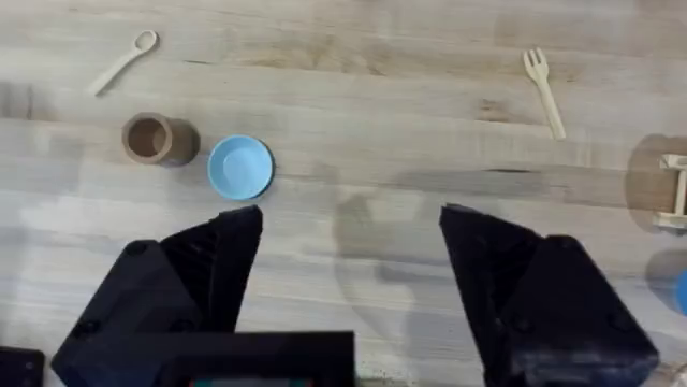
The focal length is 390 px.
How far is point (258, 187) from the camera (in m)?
0.476
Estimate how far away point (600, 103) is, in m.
0.473
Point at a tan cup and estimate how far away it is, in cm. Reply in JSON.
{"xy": [150, 139], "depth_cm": 46.5}
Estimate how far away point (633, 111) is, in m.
0.471
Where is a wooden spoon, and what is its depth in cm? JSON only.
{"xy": [123, 61], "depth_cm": 49.1}
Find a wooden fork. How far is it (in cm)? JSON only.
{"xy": [544, 89], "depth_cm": 47.2}
